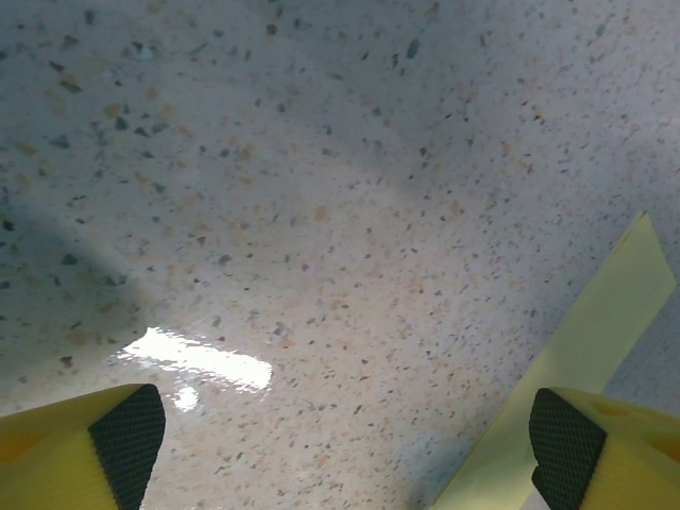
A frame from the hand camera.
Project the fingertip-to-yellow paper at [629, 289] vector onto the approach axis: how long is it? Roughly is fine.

approximately 5 inches

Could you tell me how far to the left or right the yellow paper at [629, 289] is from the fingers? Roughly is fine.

6 inches to the right

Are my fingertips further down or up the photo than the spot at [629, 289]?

down

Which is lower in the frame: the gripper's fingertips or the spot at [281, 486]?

the spot at [281, 486]

